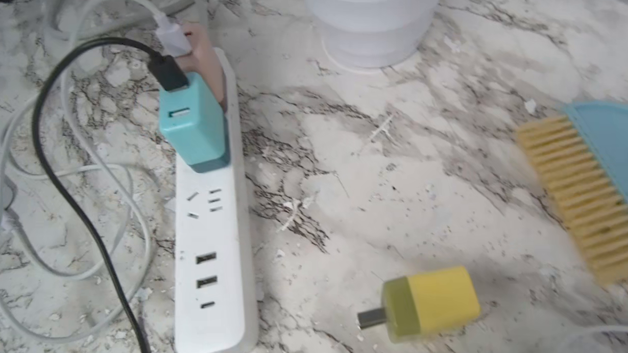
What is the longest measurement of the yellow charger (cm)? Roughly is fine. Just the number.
6
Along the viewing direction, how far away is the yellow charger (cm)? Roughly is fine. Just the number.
17
